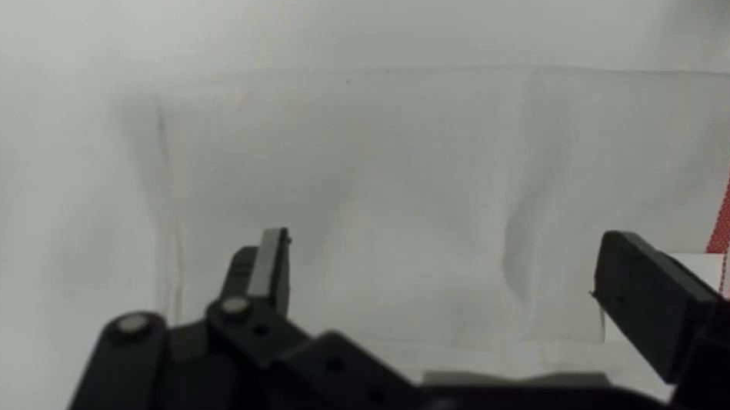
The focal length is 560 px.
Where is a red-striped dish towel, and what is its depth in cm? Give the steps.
Position in the image: (448, 180)
Opposite edges: (493, 69), (499, 344)
Span in the image = √((499 − 493)² + (344 − 69)²) = 275 px
Real span ≈ 12.5 cm
Distance = focal length × real span / span in the image = 560 × 12.5 / 275 = 25.5 cm
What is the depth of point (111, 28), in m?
0.26
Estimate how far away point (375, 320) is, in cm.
26.2
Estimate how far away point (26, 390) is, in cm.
27.9
